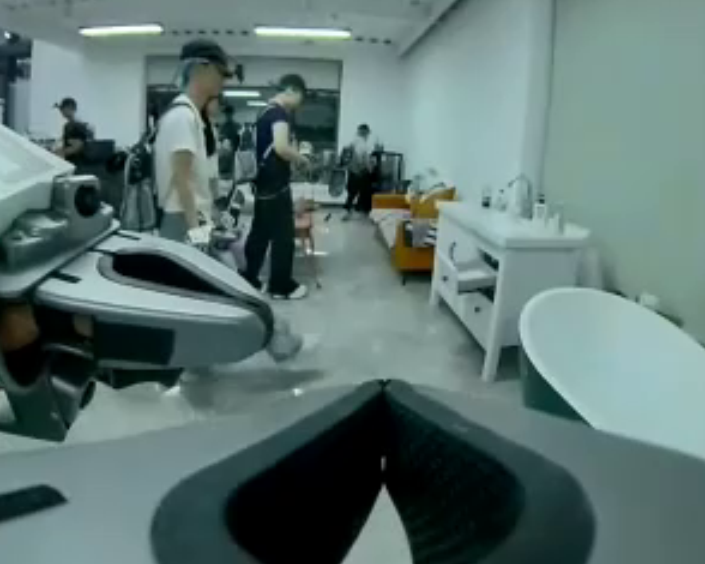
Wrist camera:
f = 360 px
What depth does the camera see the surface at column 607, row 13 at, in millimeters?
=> Roughly 1305 mm.
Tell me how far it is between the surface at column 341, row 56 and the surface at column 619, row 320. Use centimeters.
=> It comes to 451.6 cm.
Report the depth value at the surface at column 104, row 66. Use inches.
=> Close to 151.7 in.
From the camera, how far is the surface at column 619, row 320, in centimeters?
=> 116.8 cm.
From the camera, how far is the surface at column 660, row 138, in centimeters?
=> Around 118.4 cm.
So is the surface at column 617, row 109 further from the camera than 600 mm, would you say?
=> yes
